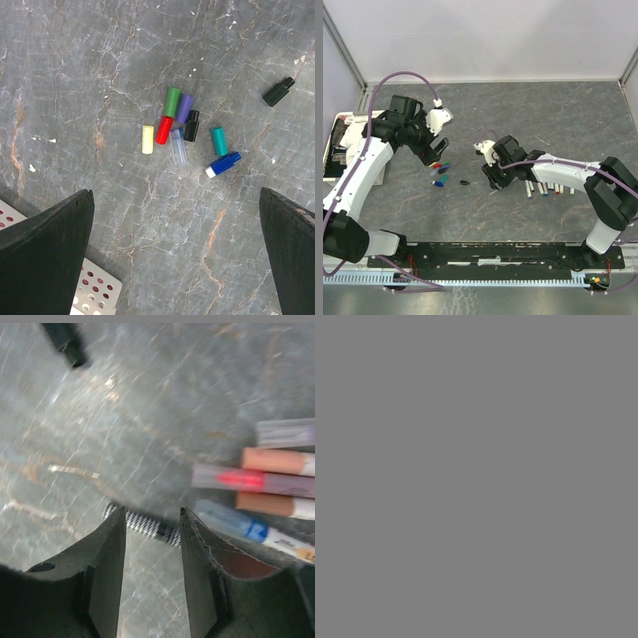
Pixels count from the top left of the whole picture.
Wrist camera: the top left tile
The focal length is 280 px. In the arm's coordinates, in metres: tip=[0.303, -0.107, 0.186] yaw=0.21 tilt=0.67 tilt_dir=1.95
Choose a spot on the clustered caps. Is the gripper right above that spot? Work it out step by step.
Clustered caps: pixel (164, 130)
Spot straight below the gripper: (197, 140)
Gap right in the picture ≈ -0.036 m
Gap up in the picture ≈ 0.013 m
Picture right, in the arm's axes = (cos(yaw), sin(yaw)) = (cos(0.21), sin(0.21)) = (0.978, 0.208)
Picture up, in the arm's axes = (-sin(yaw), cos(yaw)) = (-0.208, 0.978)
Move = gap right * picture right + gap up * picture up = -0.036 * (0.978, 0.208) + 0.013 * (-0.208, 0.978) = (-0.038, 0.005) m
Target = tip + move = (0.303, -0.107) + (-0.038, 0.005) = (0.265, -0.102) m
Length of the move = sqrt((-0.038)^2 + 0.005^2) = 0.038 m
Lined up (within 0.02 m)? 0.038 >= 0.02, so no
